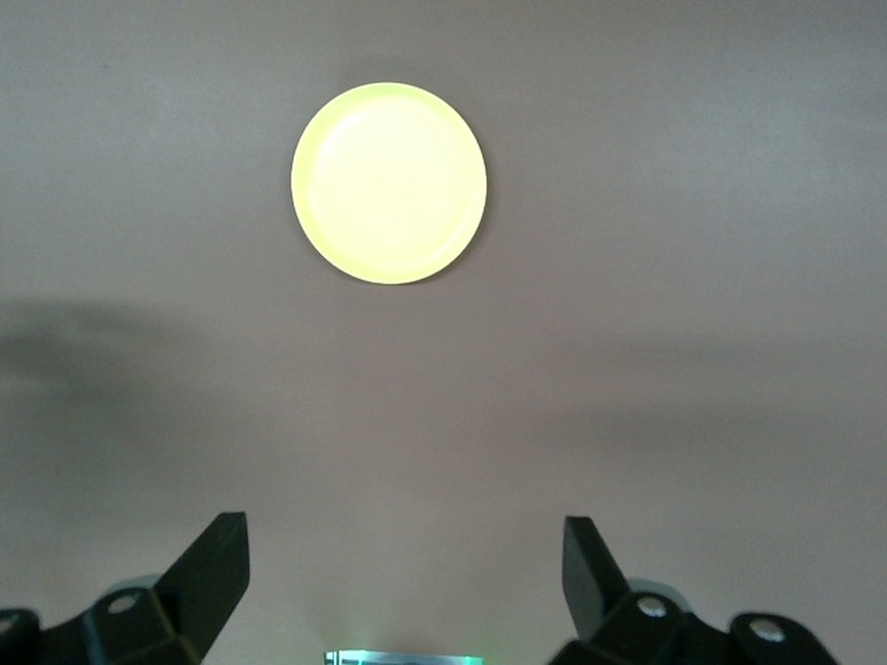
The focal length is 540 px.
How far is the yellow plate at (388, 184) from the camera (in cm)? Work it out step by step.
True span ≈ 18.8 cm
Edge pixels: (389, 82), (389, 284)
Span in pixels = 284 - 82 = 202 px
Depth = focal length · true span / span in pixels = 540 · 18.8 / 202 = 50.3 cm
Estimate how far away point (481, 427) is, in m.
0.581
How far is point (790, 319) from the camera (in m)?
0.547
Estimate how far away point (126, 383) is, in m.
0.579
